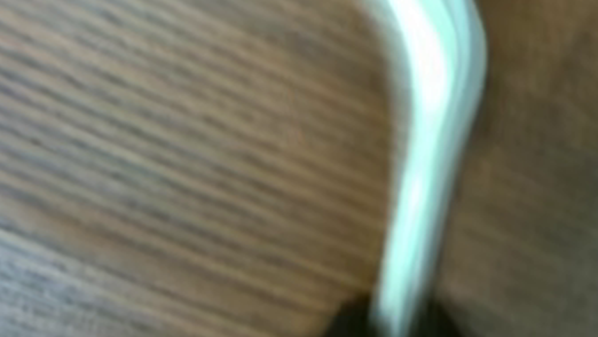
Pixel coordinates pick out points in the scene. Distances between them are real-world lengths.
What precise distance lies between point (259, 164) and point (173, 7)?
0.028 metres

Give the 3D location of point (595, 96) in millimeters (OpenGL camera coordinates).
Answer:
(49, 12, -88)

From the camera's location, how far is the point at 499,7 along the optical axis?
86 millimetres

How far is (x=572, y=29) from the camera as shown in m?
0.085

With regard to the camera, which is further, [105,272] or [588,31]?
[105,272]

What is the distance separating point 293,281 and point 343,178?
2.0 centimetres

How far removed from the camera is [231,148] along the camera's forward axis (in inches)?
3.81

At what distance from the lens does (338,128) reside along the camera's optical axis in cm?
9.3

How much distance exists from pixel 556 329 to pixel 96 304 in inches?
3.16

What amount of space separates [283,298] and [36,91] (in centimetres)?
5.2

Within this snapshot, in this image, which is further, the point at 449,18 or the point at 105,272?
the point at 105,272

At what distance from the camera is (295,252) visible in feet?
0.329

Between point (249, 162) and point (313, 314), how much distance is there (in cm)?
2.9

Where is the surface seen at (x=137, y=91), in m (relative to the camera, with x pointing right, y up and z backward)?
(-0.025, 0.012, -0.096)

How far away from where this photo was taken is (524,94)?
0.293ft

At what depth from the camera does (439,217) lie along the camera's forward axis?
0.094 m

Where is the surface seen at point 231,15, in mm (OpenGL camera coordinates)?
(-10, 24, -91)

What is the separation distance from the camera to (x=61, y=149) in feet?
0.328

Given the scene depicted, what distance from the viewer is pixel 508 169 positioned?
93mm

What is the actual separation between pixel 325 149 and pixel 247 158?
1.3 centimetres
